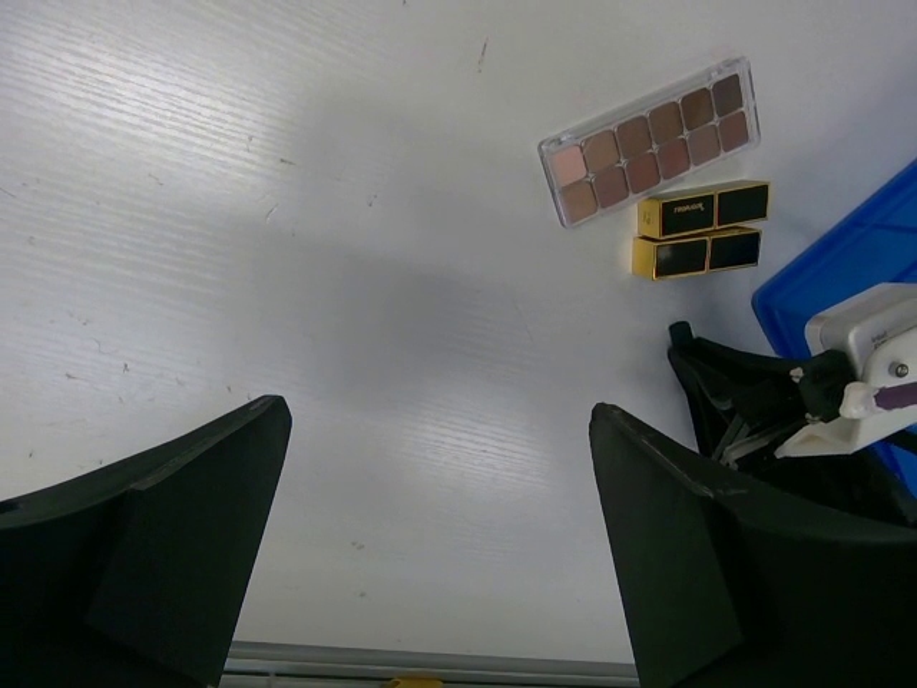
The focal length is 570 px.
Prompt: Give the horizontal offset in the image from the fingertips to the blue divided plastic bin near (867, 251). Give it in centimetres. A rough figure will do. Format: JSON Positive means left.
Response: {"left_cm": -26}

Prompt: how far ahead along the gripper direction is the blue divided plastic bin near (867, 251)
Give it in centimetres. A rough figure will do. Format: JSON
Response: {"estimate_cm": 18}

